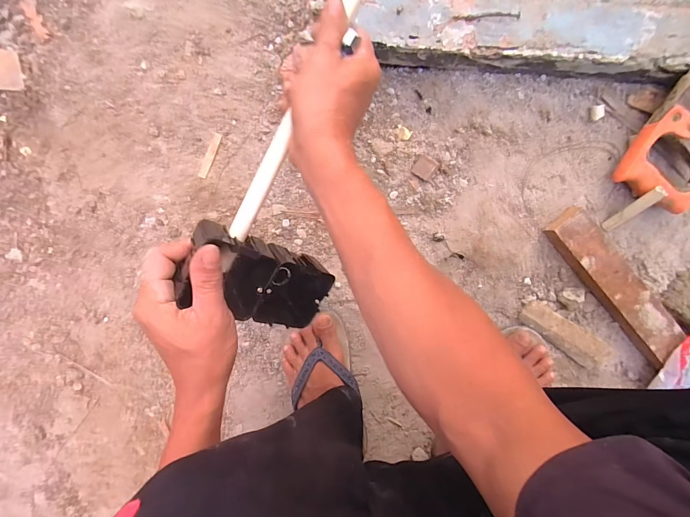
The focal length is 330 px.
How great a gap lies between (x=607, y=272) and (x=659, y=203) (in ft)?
0.374

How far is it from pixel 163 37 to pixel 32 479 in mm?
809

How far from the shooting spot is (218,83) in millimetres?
523

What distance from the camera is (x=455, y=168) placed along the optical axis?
503mm

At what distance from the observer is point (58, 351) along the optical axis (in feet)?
1.922

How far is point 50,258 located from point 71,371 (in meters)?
0.204

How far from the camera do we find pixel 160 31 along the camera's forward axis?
51.3 centimetres

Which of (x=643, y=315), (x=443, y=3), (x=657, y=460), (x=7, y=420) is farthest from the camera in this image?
(x=7, y=420)

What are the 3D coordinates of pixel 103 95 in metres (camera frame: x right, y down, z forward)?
(-0.388, -0.262, 0.533)

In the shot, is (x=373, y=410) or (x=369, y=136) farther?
(x=373, y=410)

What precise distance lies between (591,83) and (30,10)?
84.8 cm

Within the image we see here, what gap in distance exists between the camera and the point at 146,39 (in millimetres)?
517

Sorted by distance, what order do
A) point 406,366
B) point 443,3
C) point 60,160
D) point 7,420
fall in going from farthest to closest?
1. point 7,420
2. point 60,160
3. point 443,3
4. point 406,366

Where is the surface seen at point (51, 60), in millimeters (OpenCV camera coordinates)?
(-464, -313, 526)

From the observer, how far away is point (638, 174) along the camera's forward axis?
453 mm

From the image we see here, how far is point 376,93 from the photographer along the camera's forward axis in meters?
0.508

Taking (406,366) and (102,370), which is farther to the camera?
(102,370)

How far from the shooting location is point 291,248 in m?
0.547

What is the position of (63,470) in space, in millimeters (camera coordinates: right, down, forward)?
(-516, 390, 610)

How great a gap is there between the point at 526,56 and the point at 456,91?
9.0cm

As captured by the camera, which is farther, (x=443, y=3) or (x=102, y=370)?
(x=102, y=370)

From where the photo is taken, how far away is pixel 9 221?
1.857 feet

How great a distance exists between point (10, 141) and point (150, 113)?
249mm
